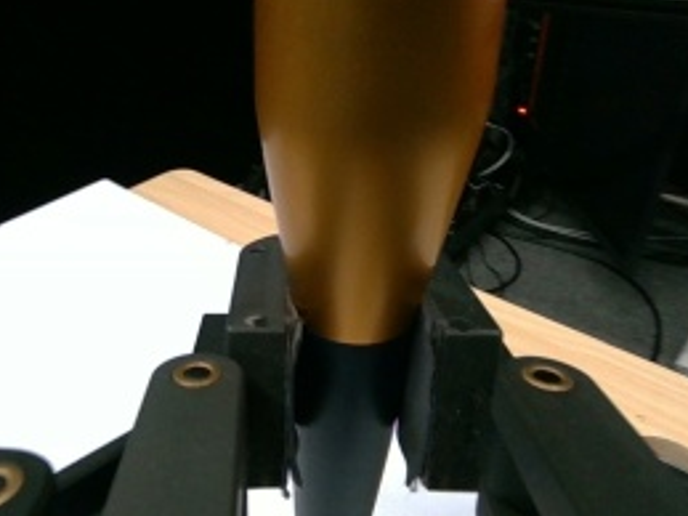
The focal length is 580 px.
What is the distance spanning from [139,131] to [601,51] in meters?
1.061

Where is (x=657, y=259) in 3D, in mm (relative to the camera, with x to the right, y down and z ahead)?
(844, 1, 1666)

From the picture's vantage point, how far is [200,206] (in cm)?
58.4

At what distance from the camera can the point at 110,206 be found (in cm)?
55.0

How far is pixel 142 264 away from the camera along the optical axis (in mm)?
470

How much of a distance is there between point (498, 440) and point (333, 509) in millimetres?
44

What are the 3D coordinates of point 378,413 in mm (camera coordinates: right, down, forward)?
(5, 24, 90)

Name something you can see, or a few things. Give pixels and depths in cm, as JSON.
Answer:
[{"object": "golden cone", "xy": [370, 147], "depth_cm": 5.8}]

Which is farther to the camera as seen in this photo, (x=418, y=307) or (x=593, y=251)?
(x=593, y=251)

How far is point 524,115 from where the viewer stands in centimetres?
165.9

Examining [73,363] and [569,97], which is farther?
[569,97]

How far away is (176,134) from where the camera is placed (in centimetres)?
111.3

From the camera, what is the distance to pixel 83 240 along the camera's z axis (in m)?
0.500

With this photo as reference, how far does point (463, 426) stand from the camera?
0.255 feet

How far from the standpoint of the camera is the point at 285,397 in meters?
0.075

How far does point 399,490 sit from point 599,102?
4.408ft

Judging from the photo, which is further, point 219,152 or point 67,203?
point 219,152

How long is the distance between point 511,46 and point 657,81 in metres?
0.440
